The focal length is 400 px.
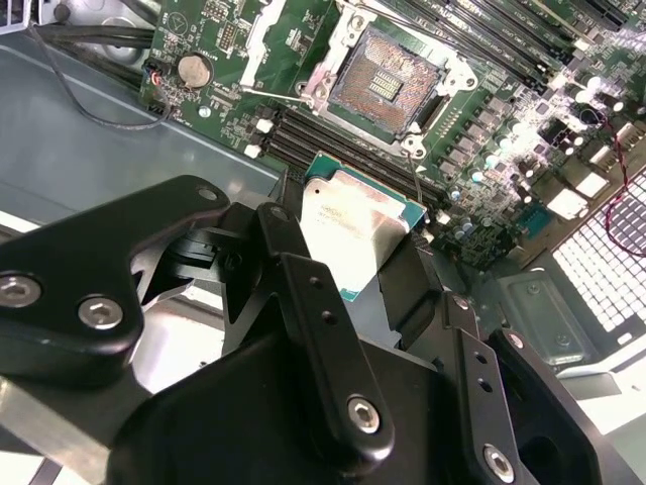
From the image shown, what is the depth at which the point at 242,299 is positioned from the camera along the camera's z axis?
0.353ft

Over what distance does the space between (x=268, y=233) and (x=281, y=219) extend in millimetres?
10

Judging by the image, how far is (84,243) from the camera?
0.245 feet

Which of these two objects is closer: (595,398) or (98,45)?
(595,398)

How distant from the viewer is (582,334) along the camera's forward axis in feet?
0.776

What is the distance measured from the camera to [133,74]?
275 millimetres

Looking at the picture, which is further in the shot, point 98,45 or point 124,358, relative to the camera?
point 98,45

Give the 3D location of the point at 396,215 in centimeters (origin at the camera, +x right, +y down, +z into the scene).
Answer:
(2.8, -0.9, 15.0)

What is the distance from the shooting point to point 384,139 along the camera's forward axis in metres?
0.282

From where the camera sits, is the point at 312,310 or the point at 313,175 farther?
the point at 313,175

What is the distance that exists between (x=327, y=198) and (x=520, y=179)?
21.3 centimetres

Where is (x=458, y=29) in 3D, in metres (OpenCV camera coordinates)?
(0.083, -0.126, 0.238)

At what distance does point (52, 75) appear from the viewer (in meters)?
0.247

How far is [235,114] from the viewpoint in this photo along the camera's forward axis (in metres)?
0.276

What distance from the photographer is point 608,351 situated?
22.1 centimetres

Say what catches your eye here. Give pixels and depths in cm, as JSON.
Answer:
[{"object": "cpu", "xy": [354, 226], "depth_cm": 14.8}]

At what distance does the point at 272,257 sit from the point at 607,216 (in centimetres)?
23.7

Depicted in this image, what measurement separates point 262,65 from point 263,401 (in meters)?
0.236
